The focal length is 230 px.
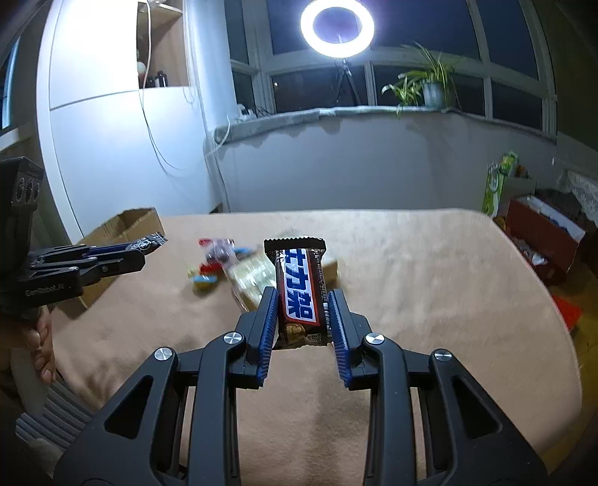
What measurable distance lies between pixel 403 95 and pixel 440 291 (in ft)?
2.054

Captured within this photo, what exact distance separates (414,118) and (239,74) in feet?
3.483

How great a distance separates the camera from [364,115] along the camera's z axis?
68.0 centimetres

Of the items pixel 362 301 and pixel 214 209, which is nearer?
pixel 362 301

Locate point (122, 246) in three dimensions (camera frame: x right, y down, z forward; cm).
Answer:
(-16.7, 0.9, 17.0)

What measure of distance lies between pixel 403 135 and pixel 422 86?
0.203m

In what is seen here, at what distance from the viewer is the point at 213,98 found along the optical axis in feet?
2.715

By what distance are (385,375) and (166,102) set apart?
859mm

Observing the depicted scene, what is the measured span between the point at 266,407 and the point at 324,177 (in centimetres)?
76.8

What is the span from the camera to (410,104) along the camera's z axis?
597mm

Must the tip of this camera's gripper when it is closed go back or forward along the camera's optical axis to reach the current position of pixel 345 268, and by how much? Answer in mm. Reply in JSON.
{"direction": "forward", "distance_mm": 155}

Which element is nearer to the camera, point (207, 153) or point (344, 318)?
point (344, 318)

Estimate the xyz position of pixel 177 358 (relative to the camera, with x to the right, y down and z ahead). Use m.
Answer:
(-0.043, 0.044, 0.065)

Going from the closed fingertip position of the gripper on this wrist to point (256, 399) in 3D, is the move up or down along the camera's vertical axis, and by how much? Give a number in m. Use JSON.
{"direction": "down", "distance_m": 0.094}

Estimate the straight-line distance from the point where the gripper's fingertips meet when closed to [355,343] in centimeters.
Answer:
5.7

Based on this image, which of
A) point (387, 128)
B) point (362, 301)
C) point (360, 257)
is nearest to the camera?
point (362, 301)

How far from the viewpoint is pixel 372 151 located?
0.733 metres

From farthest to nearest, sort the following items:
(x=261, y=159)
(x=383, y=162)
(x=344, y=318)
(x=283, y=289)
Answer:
(x=261, y=159) > (x=383, y=162) > (x=283, y=289) > (x=344, y=318)

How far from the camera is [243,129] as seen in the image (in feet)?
2.585

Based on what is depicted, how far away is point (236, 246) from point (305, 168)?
21.14 inches

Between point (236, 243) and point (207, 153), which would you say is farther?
point (207, 153)

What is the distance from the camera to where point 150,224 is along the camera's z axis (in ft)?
1.315

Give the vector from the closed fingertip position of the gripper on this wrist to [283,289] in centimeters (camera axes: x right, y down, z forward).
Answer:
(-1.0, -0.8, -0.9)

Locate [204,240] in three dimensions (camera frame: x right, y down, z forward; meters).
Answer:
(-0.146, 0.006, 0.334)

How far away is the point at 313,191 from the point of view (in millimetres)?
852

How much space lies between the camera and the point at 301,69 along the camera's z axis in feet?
4.062

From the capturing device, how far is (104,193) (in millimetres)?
420
